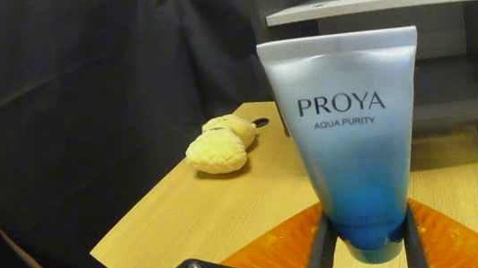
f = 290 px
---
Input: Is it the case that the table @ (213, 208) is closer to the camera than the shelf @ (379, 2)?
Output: no
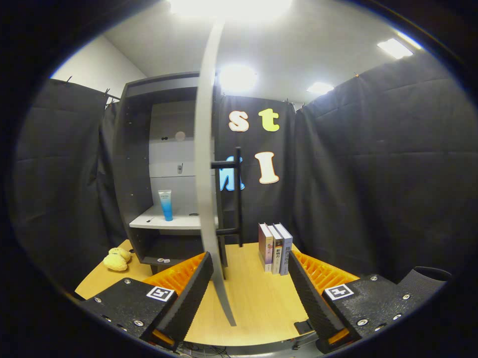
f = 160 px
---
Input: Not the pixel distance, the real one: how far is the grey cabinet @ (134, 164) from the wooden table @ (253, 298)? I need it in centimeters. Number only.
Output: 78.3
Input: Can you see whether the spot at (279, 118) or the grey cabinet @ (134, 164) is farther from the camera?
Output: spot at (279, 118)
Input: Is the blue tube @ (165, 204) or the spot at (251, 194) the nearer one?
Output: blue tube @ (165, 204)
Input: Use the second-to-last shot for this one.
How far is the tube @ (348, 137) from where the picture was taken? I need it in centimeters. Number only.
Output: 8.7
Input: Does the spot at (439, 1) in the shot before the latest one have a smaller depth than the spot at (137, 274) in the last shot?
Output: yes
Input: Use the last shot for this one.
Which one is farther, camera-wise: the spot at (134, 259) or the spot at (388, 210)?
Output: spot at (134, 259)
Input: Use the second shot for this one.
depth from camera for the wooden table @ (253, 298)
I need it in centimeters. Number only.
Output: 45.5
